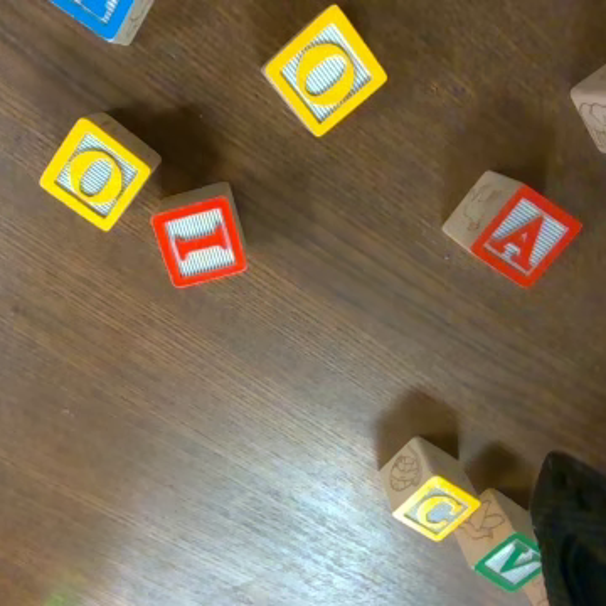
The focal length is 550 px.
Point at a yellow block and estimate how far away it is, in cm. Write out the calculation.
Position in the image: (91, 154)
Edges: (63, 143), (135, 196)
Span in the image = √((135 - 63)² + (196 - 143)²) = 89 px
Physical span ≈ 3.1 cm
Depth = focal length × physical span / span in the image = 550 × 3.1 / 89 = 19.2 cm
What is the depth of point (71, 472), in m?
0.28
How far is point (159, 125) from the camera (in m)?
0.22
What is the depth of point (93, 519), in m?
0.30
